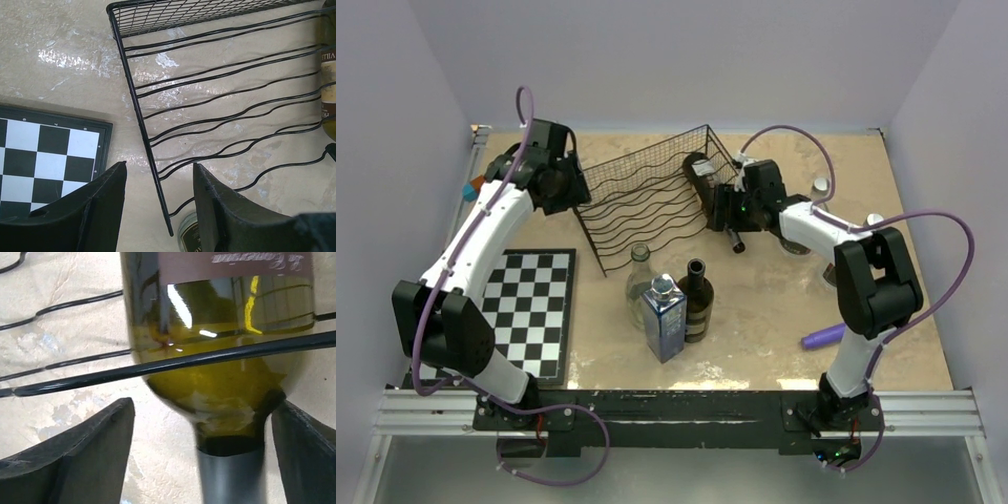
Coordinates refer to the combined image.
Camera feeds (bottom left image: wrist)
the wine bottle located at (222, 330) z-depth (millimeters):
98
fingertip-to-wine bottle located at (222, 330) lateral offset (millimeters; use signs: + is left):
-7
